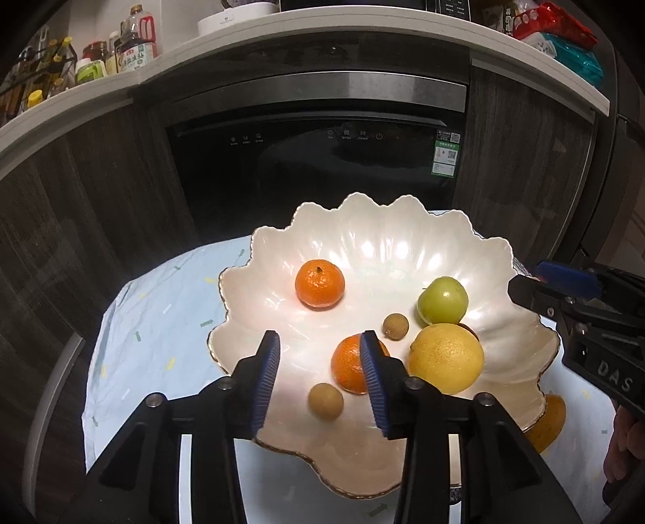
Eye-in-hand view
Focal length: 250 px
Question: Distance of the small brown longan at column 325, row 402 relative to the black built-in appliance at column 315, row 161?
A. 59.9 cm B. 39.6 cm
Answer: B. 39.6 cm

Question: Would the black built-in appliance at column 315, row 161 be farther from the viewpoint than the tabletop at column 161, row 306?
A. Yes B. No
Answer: A. Yes

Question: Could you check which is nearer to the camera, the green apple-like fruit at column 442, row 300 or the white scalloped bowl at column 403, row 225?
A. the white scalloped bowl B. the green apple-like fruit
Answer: B. the green apple-like fruit

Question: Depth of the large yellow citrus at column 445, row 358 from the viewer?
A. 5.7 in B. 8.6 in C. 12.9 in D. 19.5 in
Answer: A. 5.7 in

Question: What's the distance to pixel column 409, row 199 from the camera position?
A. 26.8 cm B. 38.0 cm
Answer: A. 26.8 cm

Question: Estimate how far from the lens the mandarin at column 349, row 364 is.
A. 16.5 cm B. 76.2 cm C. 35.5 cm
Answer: A. 16.5 cm

